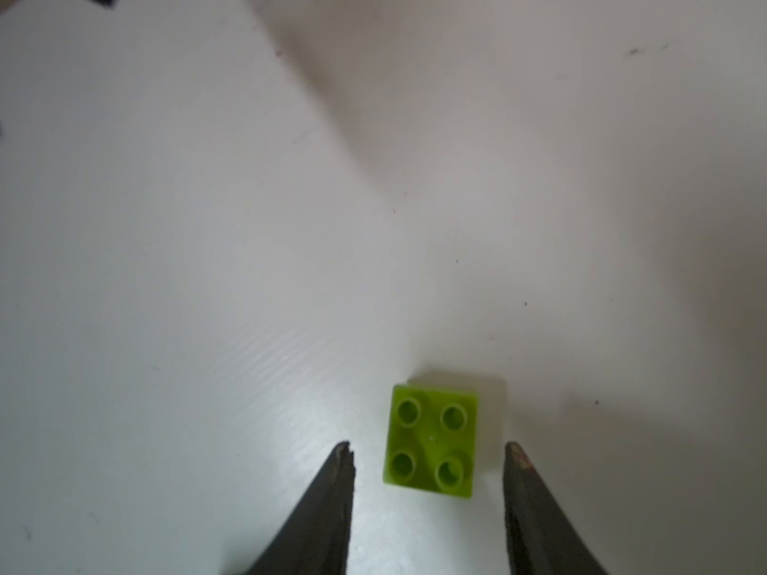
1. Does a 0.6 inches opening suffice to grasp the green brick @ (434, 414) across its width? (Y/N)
N
